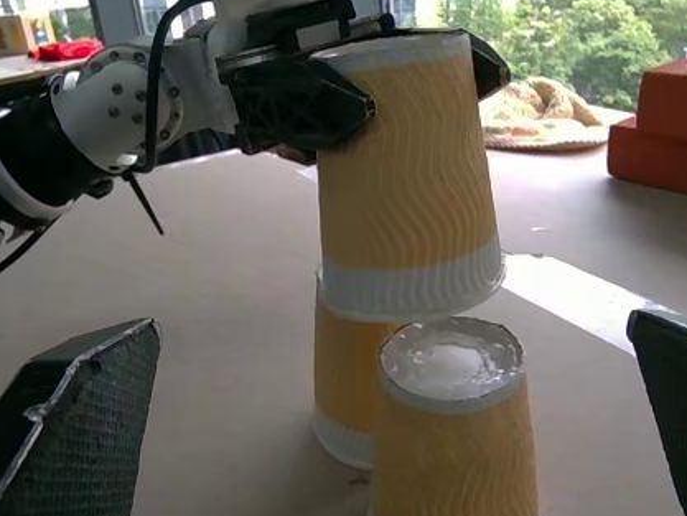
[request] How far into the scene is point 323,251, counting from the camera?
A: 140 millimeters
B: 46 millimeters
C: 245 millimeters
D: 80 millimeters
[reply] C
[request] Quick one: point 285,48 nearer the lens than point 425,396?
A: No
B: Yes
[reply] A
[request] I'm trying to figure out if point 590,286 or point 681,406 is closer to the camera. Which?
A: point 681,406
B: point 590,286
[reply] A
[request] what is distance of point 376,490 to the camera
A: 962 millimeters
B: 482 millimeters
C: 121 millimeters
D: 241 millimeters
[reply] D
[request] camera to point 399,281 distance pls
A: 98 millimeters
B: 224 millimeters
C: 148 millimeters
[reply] B
